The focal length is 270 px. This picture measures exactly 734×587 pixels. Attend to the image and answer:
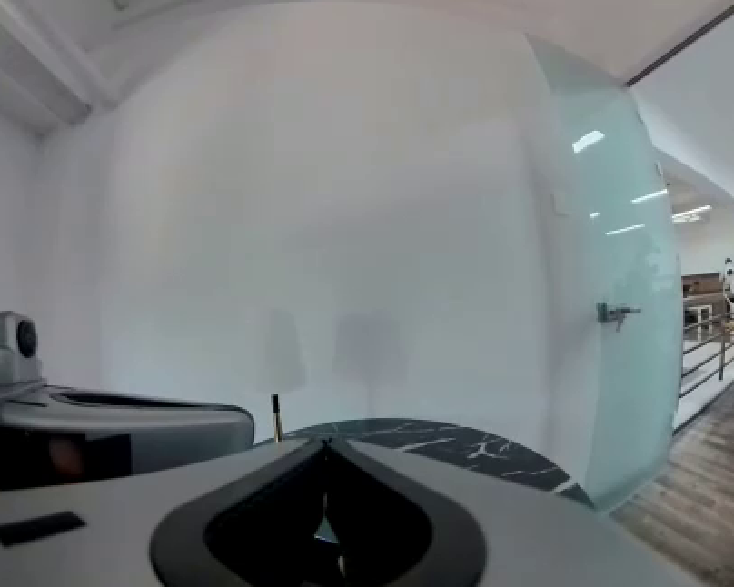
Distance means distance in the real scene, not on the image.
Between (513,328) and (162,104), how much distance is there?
160.9 centimetres

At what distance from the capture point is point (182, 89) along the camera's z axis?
0.816 metres

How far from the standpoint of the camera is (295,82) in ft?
2.896

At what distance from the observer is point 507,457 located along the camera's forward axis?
1.827 feet

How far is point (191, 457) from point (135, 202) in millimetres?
1105

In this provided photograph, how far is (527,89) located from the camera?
1021 millimetres

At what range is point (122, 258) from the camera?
2.463 feet

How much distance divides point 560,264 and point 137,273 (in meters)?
1.579

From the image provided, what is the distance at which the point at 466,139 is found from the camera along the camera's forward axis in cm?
96.6

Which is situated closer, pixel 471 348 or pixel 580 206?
pixel 471 348

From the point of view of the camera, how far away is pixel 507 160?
3.240 feet

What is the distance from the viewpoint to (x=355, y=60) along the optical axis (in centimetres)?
92.5

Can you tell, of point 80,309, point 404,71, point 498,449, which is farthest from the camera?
point 404,71

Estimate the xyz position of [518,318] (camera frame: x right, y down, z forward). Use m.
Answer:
(0.557, 0.088, 0.952)

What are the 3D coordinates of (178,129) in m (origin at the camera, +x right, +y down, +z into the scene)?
(-0.686, -0.631, 0.806)

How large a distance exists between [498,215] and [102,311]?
1.499 metres

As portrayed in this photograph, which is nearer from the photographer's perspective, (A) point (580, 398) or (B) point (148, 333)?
(B) point (148, 333)

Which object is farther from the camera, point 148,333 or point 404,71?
point 404,71

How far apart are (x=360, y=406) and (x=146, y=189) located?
1080mm

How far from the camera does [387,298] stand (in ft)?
2.902

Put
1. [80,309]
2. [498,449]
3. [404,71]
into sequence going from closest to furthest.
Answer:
[498,449] → [80,309] → [404,71]

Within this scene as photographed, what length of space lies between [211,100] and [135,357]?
99.9cm

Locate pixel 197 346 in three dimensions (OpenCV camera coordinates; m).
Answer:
(-0.549, 0.170, 0.777)
